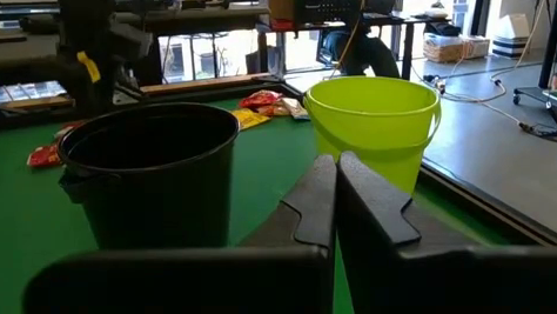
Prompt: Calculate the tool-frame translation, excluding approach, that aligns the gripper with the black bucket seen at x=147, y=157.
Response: Left by 17.1 centimetres, then down by 13.7 centimetres

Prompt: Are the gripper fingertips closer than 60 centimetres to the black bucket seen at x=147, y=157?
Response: Yes

